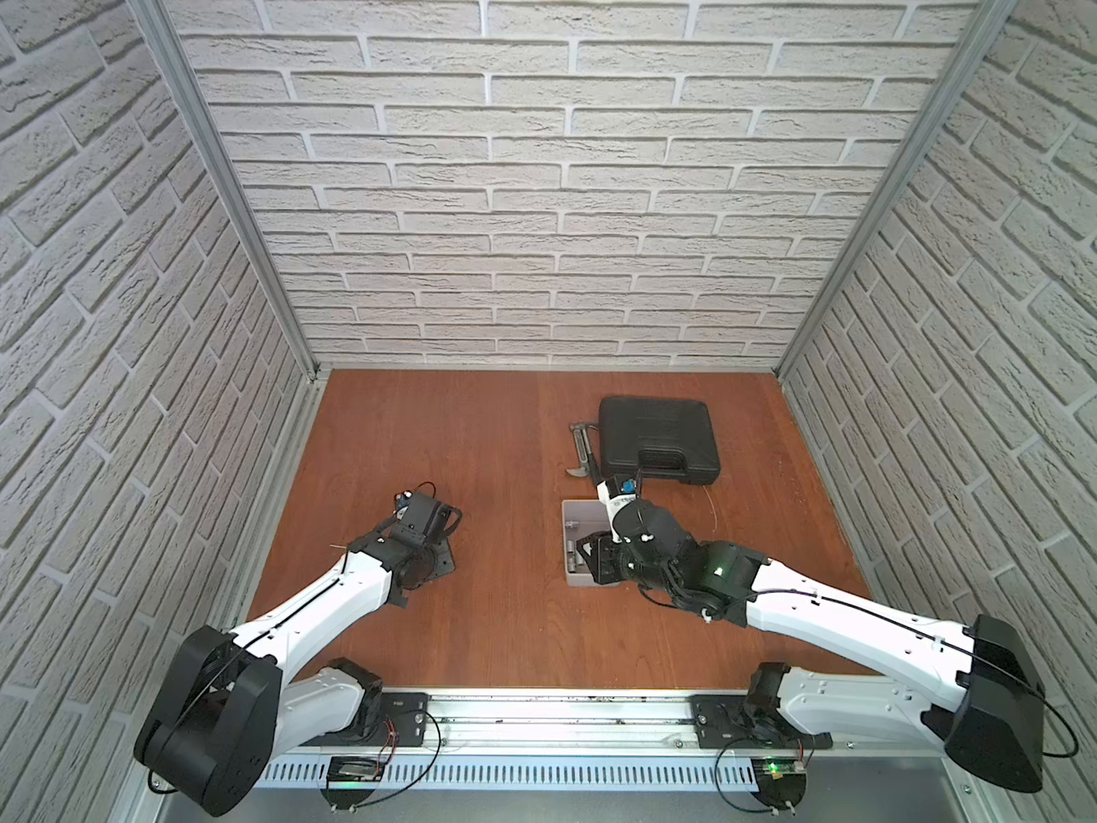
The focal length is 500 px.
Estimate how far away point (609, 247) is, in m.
1.017
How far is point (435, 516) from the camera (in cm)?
70.3
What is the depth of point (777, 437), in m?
1.110
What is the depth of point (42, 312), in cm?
55.7
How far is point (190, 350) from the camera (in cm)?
81.6
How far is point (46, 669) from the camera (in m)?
0.579
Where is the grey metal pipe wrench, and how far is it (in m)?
(580, 431), 1.104 m
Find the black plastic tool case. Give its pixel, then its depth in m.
(641, 437), 1.038 m
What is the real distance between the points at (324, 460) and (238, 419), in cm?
18.4
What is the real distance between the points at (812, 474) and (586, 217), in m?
0.709
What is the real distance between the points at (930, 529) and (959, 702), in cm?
50.3
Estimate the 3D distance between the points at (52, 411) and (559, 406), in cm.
86.1
